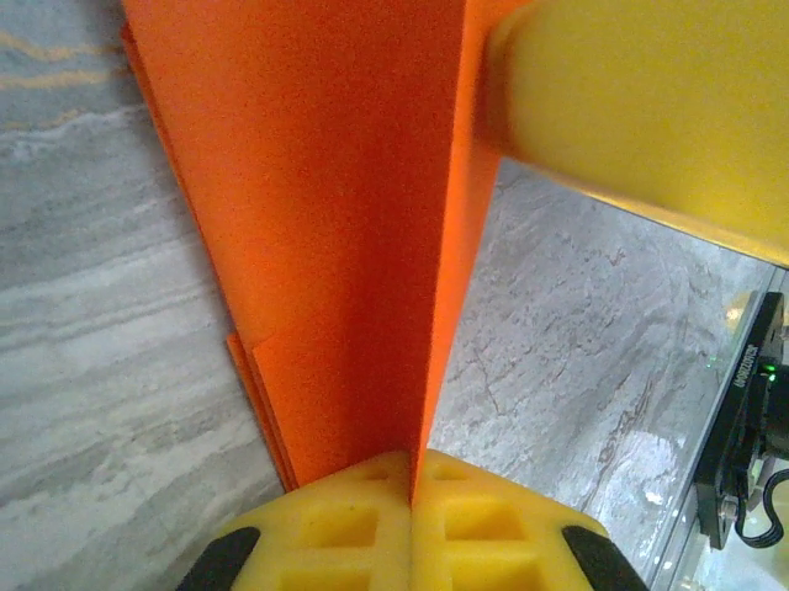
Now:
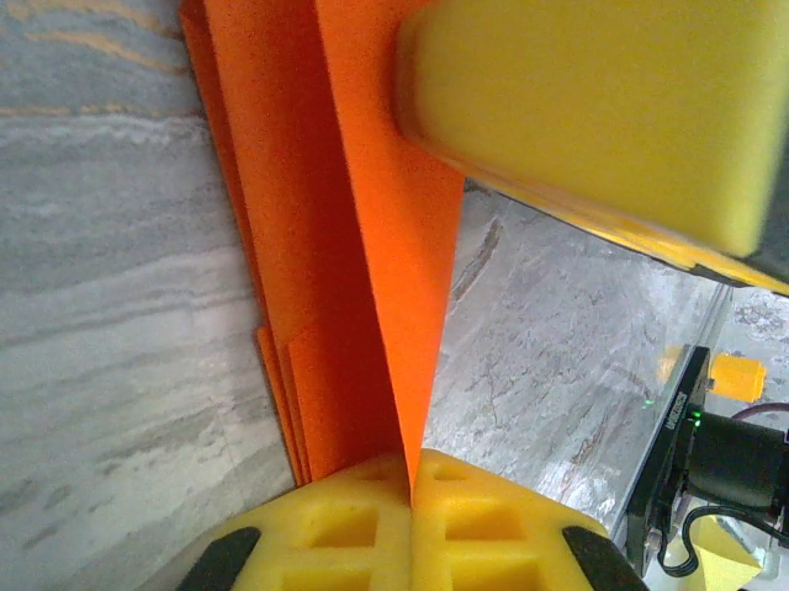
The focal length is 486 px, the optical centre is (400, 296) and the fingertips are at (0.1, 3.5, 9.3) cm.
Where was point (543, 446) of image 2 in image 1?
[566, 426]
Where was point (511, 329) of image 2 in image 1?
[501, 307]
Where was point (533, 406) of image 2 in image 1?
[546, 386]
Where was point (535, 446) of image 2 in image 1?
[556, 428]
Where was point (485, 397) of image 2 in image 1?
[477, 384]
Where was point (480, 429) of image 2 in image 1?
[476, 419]
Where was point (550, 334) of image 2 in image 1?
[557, 305]
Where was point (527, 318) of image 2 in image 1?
[522, 292]
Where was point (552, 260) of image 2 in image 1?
[548, 223]
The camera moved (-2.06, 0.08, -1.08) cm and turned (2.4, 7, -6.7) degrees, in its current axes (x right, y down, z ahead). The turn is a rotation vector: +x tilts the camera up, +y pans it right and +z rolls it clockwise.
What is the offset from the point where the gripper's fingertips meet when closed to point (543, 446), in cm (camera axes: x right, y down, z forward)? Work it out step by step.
Same point in image 1: (566, 426)
Lens distortion: small
With the camera's turn undone = (566, 426) rotated by (-2.4, -7, 6.7) degrees = (487, 458)
Parallax in x = 487 − 543 = -56 px
Pixels from centre = 487 − 400 = 87 px
Depth = (focal length × move right − pixels from centre × move ahead) ÷ parallax = (486 × (-2.06) − 87 × (-1.08)) ÷ (-56) = (-1001.16 − (-93.96)) ÷ (-56) = -907.2 ÷ (-56) = 16.2 cm
Right of the camera = (x − centre x) × depth ÷ focal length = (543 − 400) × 16.2 ÷ 486 = 4.8 cm
Down from the camera = (y − centre y) × depth ÷ focal length = (446 − 296) × 16.2 ÷ 486 = 5.0 cm
Offset = (right, down, depth) − fingertips = (4.8, 5.0, 16.2) − (0.1, 3.5, 9.3) = (4.7, 1.5, 6.9) cm
Is that point where the fingertips would close? no
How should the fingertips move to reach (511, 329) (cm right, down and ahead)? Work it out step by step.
Same point in image 1: (501, 307)
Lens distortion: small
With the camera's turn undone = (501, 307) rotated by (-2.4, -7, 6.7) degrees = (437, 335)
Parallax in x = 437 − 511 = -74 px
Pixels from centre = 437 − 400 = 37 px
Depth = (focal length × move right − pixels from centre × move ahead) ÷ parallax = (486 × (-2.06) − 37 × (-1.08)) ÷ (-74) = (-1001.16 − (-39.96)) ÷ (-74) = -961.2 ÷ (-74) = 13.0 cm
Right of the camera = (x − centre x) × depth ÷ focal length = (511 − 400) × 13.0 ÷ 486 = 3.0 cm
Down from the camera = (y − centre y) × depth ÷ focal length = (329 − 296) × 13.0 ÷ 486 = 0.9 cm
Offset = (right, down, depth) − fingertips = (3.0, 0.9, 13.0) − (0.1, 3.5, 9.3) = (2.9, -2.6, 3.7) cm
Is that point where the fingertips would close? no
